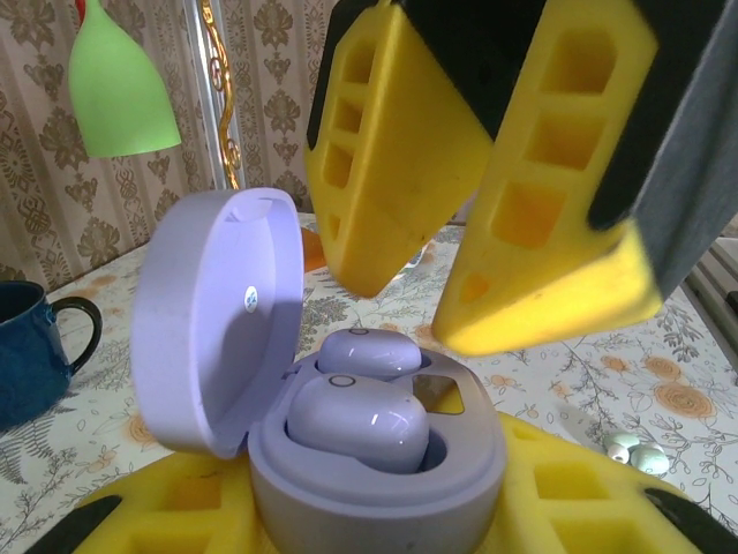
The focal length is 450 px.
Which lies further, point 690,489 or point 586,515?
point 690,489

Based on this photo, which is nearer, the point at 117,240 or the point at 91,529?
the point at 91,529

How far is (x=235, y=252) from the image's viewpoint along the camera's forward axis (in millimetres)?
80

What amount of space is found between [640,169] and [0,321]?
0.454 m

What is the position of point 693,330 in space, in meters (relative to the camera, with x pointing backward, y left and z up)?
(-0.429, -0.310, -0.051)

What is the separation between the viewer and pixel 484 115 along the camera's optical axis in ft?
0.398

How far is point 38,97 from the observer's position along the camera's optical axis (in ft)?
1.658

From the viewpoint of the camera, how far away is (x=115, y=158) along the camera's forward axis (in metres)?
0.614

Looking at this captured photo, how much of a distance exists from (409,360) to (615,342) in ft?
1.293

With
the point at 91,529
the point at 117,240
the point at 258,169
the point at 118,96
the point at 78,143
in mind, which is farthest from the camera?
the point at 258,169

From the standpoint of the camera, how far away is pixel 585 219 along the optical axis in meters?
0.063

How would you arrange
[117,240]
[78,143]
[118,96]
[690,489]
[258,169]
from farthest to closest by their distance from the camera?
[258,169] > [117,240] > [78,143] > [118,96] > [690,489]

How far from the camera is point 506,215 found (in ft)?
0.250

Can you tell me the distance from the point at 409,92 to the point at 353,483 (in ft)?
0.271

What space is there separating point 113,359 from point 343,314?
217 millimetres

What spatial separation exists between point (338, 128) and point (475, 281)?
2.13 inches

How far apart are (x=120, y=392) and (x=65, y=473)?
0.079m

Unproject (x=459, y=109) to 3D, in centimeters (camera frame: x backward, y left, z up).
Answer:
(-11.4, -2.2, 4.3)

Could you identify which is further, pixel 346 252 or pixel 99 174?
pixel 99 174

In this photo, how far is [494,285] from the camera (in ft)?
0.242

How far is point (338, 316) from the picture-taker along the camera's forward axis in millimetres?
467

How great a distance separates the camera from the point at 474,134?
0.397 ft

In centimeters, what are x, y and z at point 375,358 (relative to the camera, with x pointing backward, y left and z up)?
(-8.7, 0.0, -1.5)
